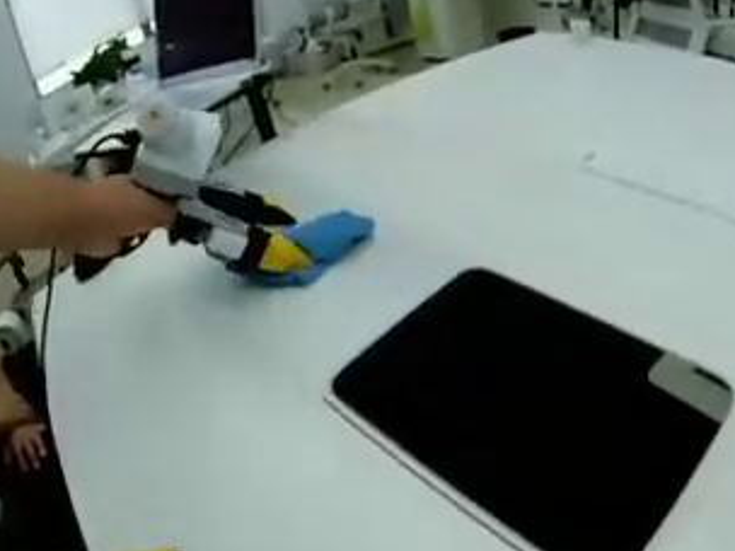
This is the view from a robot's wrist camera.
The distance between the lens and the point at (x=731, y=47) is 1596 millimeters.
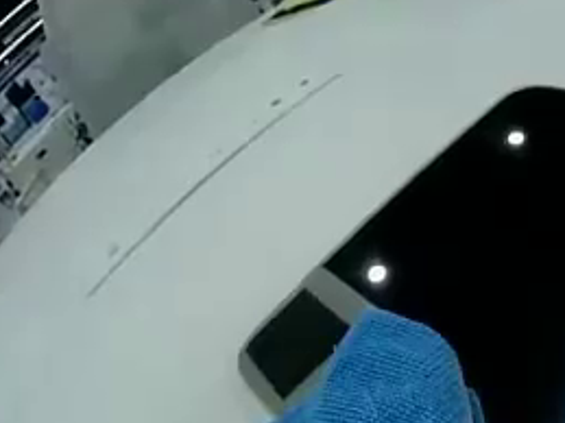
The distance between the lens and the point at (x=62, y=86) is 915 millimeters.
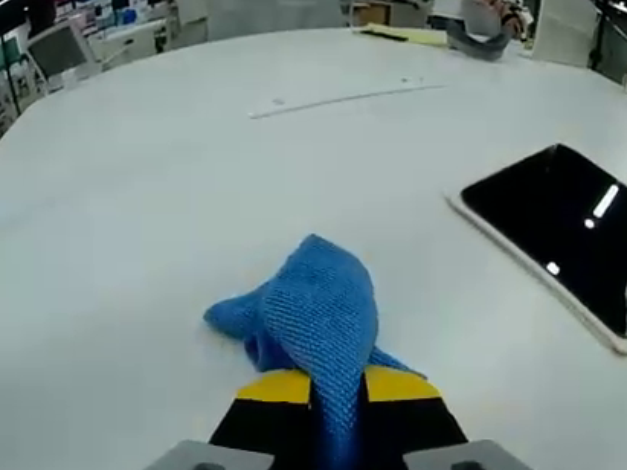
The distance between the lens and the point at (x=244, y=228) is 202 millimeters.
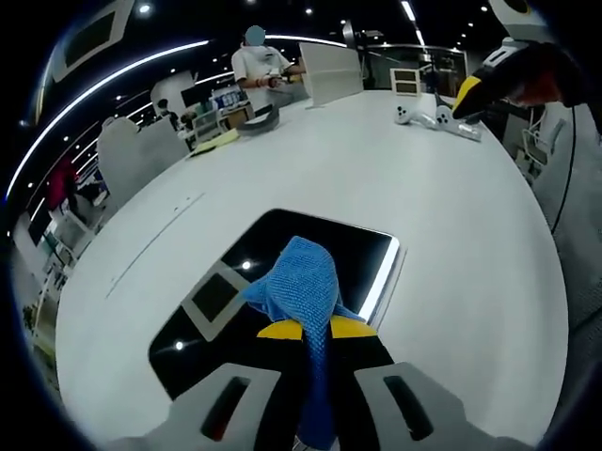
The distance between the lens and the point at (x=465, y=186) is 208 millimeters.
